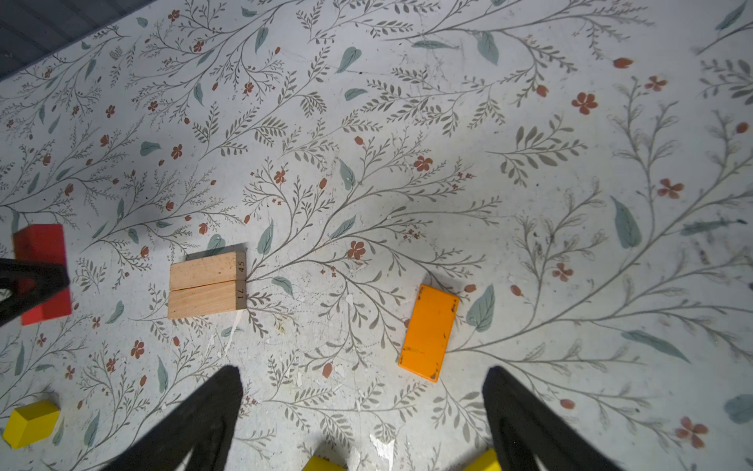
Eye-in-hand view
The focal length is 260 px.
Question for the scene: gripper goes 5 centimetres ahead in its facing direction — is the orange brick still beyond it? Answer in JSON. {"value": true}
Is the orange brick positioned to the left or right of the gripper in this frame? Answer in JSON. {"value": "right"}
